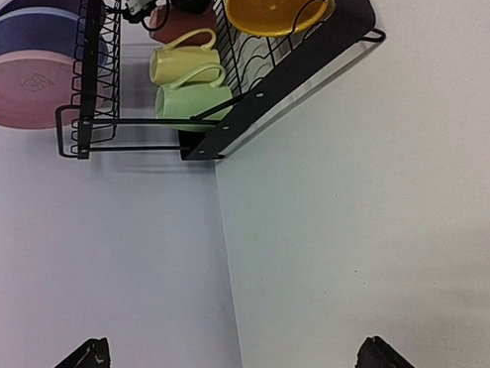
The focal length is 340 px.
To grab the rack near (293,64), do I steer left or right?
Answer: Right.
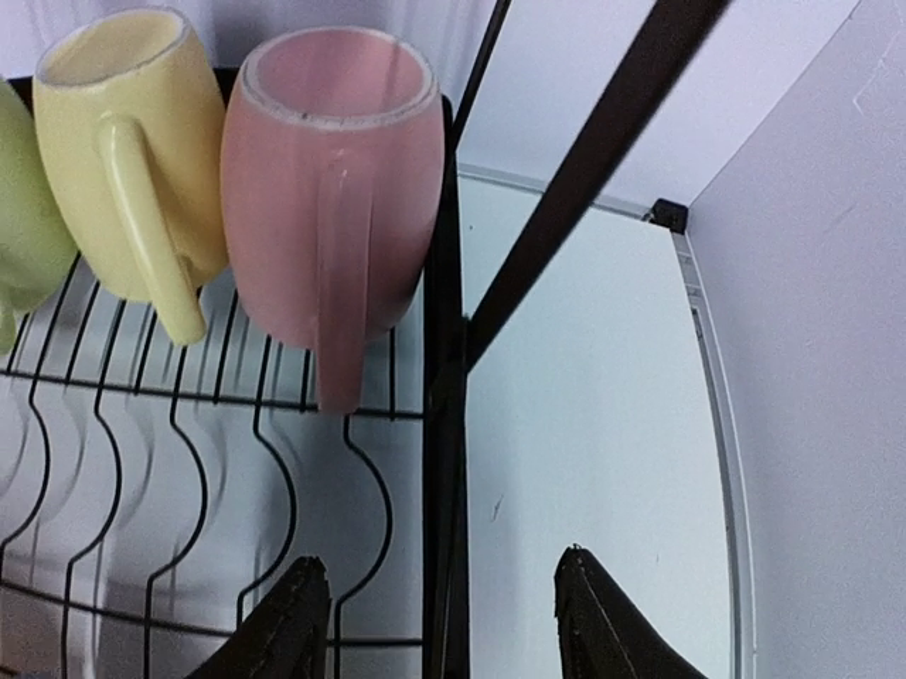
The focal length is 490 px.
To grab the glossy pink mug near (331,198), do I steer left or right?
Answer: Left.
